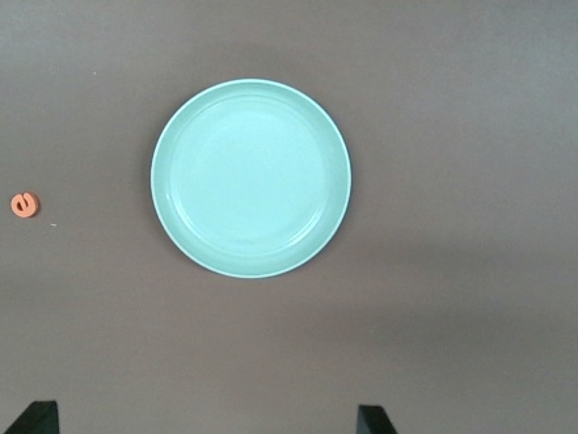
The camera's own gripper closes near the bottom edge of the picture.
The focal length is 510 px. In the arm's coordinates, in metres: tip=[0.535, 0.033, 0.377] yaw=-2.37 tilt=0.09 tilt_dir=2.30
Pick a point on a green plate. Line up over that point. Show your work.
Green plate: at (250, 176)
Going straight down, the gripper lands at: (233, 215)
Error right in the picture ≈ 0.019 m
Error up in the picture ≈ 0.041 m
Picture right, in the arm's axes = (cos(yaw), sin(yaw)) = (cos(-2.37), sin(-2.37)) = (-0.717, -0.697)
Picture up, in the arm's axes = (-sin(yaw), cos(yaw)) = (0.697, -0.717)
Move = error right × picture right + error up × picture up = 0.019 × (-0.717, -0.697) + 0.041 × (0.697, -0.717) = (0.015, -0.043) m
New position = tip + move = (0.535, 0.033) + (0.015, -0.043) = (0.550, -0.010) m
Distance to move = √(0.015² + (-0.043)²) = 0.046 m
Already lined up (within 0.02 m)? 0.046 ≥ 0.02, so no
